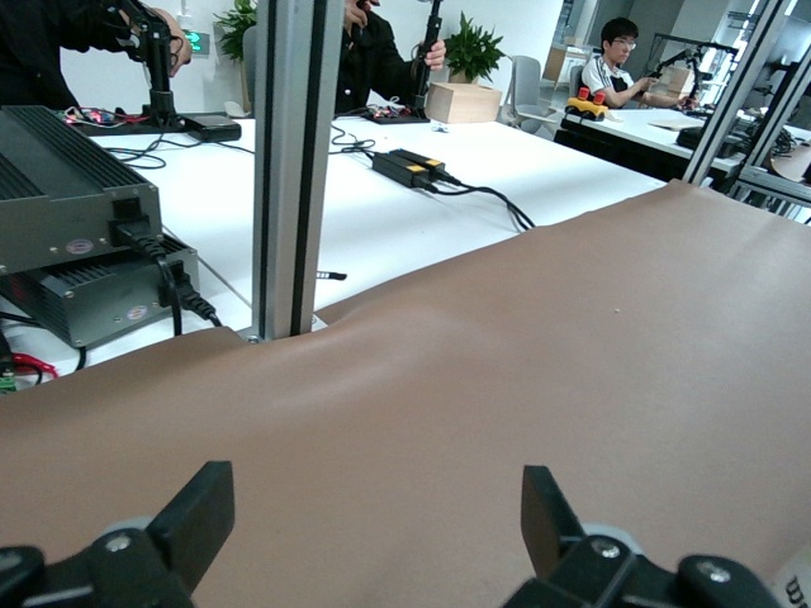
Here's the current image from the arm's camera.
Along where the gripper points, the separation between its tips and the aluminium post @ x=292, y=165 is 18.4cm.
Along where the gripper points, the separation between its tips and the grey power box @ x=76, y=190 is 22.0cm.
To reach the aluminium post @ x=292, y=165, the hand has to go left.
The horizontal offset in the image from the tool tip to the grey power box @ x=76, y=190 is 24.4cm left.
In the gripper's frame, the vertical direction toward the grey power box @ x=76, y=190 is up.
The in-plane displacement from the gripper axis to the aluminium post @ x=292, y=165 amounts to 7.0cm left and 14.5cm up.
